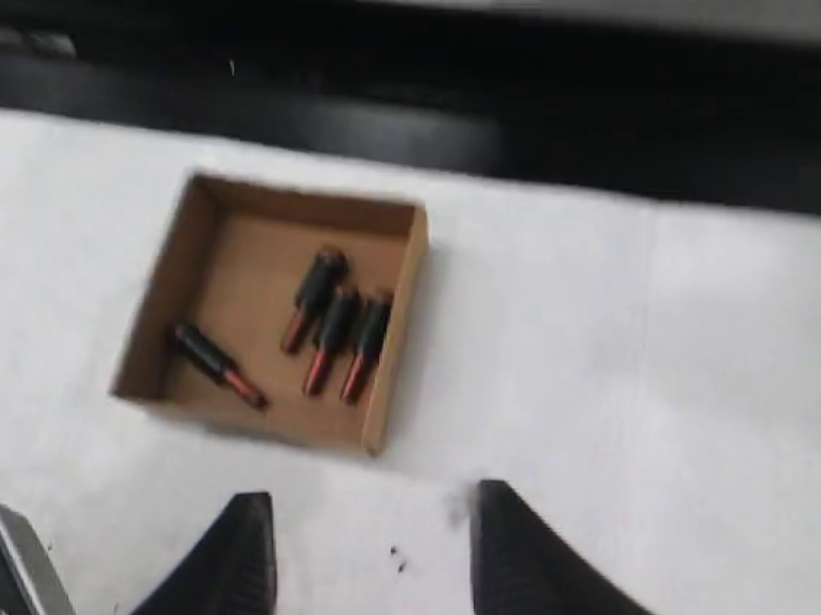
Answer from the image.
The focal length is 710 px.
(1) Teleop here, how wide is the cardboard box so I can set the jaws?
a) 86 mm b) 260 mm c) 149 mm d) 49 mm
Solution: c)
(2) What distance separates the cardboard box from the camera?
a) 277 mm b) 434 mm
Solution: b)
